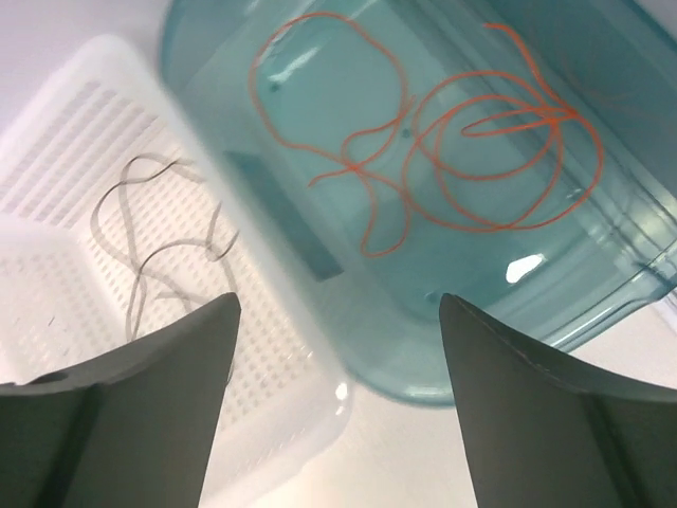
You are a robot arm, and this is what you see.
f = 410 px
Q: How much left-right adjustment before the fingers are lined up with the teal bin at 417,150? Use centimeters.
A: Right 6.6 cm
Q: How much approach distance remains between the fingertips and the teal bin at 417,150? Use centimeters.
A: 20.4 cm
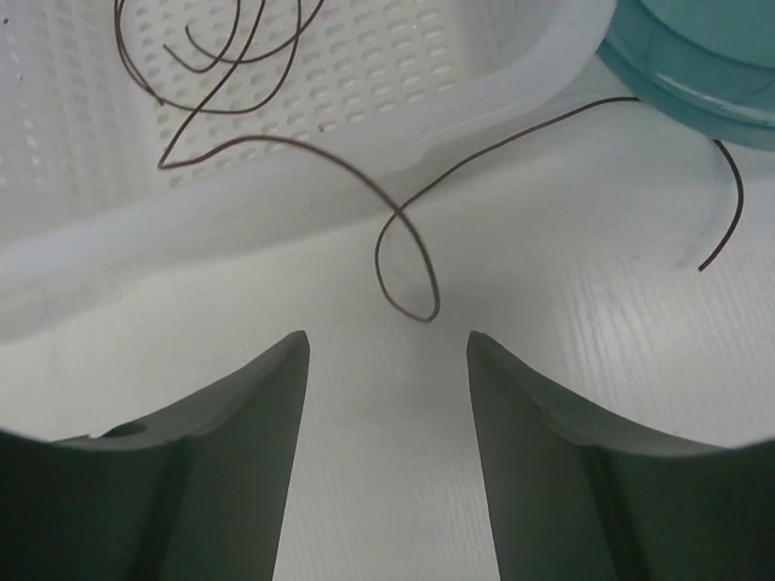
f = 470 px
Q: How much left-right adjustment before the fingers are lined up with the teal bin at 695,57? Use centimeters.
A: Right 9.0 cm
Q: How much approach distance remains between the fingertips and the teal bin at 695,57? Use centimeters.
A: 5.9 cm
